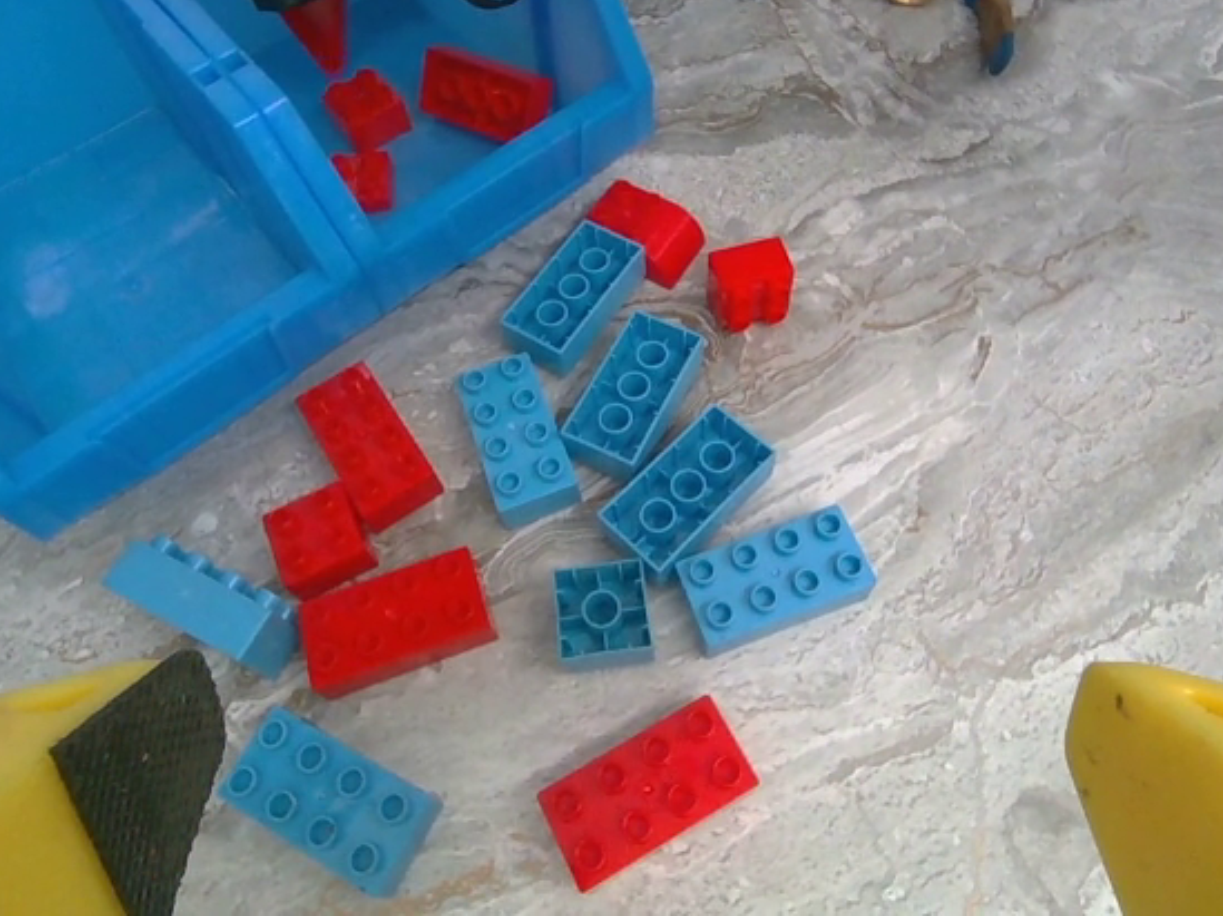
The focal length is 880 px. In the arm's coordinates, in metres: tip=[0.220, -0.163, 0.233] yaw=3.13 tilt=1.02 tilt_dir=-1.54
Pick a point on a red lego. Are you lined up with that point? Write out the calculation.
Red lego: at (682, 770)
Going straight down, the gripper lands at: (684, 865)
Offset right in the picture: about 0.001 m
Offset up in the picture: about 0.026 m
Picture right, in the arm's axes = (cos(yaw), sin(yaw)) = (cos(3.13), sin(3.13)) = (-1.000, 0.012)
Picture up, in the arm's axes = (-sin(yaw), cos(yaw)) = (-0.012, -1.000)
Move = offset right * picture right + offset up * picture up = 0.001 * (-1.000, 0.012) + 0.026 * (-0.012, -1.000) = (-0.001, -0.026) m
New position = tip + move = (0.220, -0.163) + (-0.001, -0.026) = (0.219, -0.189) m
Distance to move = sqrt((-0.001)^2 + (-0.026)^2) = 0.026 m
Lined up (within 0.02 m)? 0.026 >= 0.02, so no
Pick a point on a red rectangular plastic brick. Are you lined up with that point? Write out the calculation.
Red rectangular plastic brick: at (384, 471)
Going straight down, the gripper lands at: (684, 865)
Offset right in the picture: about -0.111 m
Offset up in the picture: about 0.132 m
Picture right, in the arm's axes = (cos(yaw), sin(yaw)) = (cos(3.13), sin(3.13)) = (-1.000, 0.012)
Picture up, in the arm's axes = (-sin(yaw), cos(yaw)) = (-0.012, -1.000)
Move = offset right * picture right + offset up * picture up = -0.111 * (-1.000, 0.012) + 0.132 * (-0.012, -1.000) = (0.109, -0.133) m
New position = tip + move = (0.220, -0.163) + (0.109, -0.133) = (0.329, -0.296) m
Distance to move = sqrt(0.109^2 + (-0.133)^2) = 0.172 m
Lined up (within 0.02 m)? 0.172 >= 0.02, so no
